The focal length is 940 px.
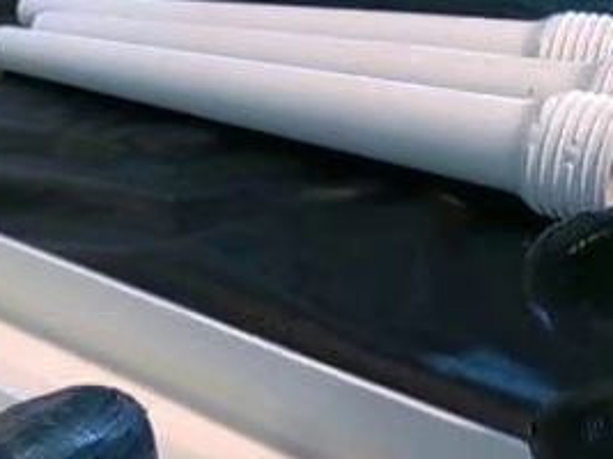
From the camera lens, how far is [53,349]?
0.286 meters

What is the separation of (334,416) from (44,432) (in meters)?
0.157

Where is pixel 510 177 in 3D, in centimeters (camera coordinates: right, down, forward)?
(7.6, -1.9, 34.7)

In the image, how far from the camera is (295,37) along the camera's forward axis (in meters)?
0.437

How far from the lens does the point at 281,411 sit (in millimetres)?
243

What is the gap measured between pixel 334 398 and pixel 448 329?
57 mm

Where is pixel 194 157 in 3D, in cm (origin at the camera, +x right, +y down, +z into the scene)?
(-4.8, -3.0, 41.0)

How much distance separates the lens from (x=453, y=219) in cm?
33.6

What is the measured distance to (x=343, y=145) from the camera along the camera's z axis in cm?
39.0

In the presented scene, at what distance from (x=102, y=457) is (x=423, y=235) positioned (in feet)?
0.815

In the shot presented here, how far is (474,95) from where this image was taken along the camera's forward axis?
0.364m

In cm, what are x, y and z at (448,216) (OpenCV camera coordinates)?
(5.2, -0.4, 33.7)

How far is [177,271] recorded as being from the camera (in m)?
0.320

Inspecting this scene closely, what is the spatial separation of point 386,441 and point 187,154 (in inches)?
8.60

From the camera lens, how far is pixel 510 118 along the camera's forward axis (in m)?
0.351

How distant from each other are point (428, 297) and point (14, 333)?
0.430 ft

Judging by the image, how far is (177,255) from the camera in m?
0.331
